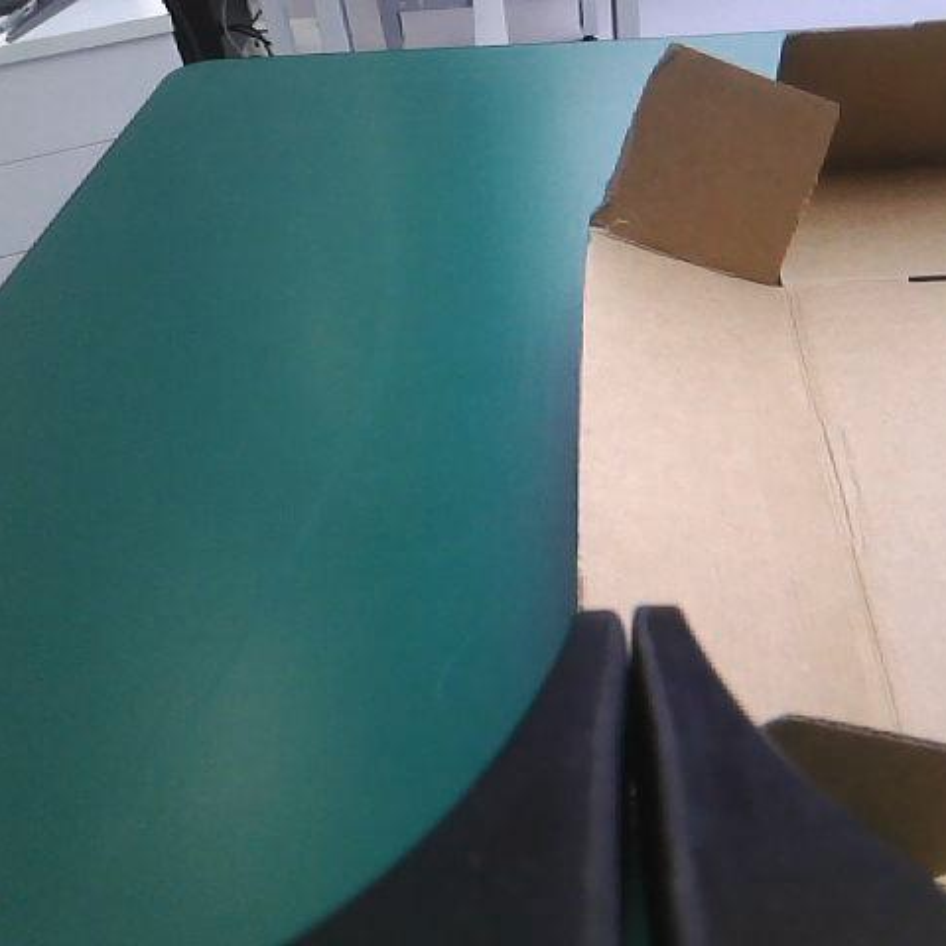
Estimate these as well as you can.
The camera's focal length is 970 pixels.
### L/R offset to the box at (917, 424) from the tips? A rough figure will do. Tell me briefly.
About 12 centimetres right, I think.

### If we only count the gripper's forward direction, how far is the box at (917, 424) from the fingertips? A rough figure will do. Tell me briefly.
Around 26 centimetres forward.

